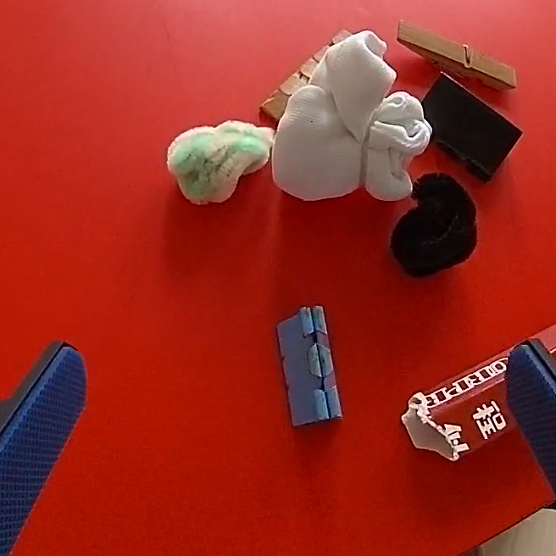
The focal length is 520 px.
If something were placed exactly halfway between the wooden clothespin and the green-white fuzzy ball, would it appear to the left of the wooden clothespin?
yes
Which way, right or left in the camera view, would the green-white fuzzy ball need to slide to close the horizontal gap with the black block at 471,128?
right
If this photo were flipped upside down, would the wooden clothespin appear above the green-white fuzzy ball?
no
